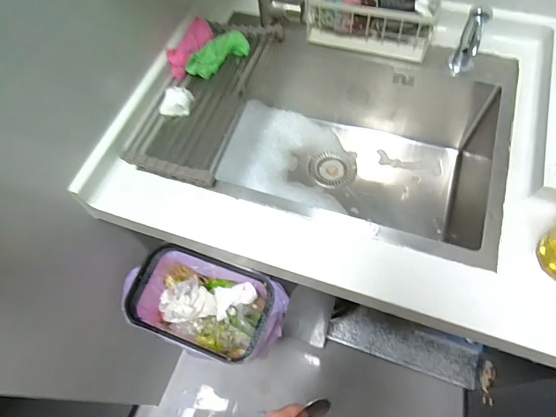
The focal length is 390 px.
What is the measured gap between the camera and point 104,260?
786 mm

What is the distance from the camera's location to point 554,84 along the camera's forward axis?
638 millimetres

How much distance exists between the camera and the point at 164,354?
1170 mm

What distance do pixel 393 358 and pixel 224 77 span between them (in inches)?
34.61

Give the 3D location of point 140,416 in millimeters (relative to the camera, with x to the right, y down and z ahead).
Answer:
(-412, 625, 1164)

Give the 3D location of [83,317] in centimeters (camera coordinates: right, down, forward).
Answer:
(-38.1, 21.4, 76.0)

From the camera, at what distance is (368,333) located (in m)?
1.136

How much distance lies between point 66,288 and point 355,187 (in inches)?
24.24

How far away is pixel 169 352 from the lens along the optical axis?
1.182m

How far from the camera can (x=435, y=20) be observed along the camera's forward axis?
0.693 metres

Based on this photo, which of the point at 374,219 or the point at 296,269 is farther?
the point at 374,219

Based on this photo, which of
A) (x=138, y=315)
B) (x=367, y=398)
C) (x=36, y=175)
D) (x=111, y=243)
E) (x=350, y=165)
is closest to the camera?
(x=36, y=175)

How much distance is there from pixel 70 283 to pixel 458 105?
907 mm

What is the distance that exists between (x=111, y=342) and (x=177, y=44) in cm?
62.3

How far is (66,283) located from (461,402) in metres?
1.109

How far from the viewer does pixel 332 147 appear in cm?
91.9

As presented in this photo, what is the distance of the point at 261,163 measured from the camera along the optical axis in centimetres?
87.7

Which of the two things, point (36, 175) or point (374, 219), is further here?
point (374, 219)

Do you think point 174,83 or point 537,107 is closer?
point 537,107

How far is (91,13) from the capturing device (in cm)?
59.0

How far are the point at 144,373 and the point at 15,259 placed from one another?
0.625 m

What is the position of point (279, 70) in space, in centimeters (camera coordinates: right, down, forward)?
(0.4, -32.7, 91.8)

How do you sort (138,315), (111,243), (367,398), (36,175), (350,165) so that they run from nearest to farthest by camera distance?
(36,175) → (138,315) → (111,243) → (350,165) → (367,398)
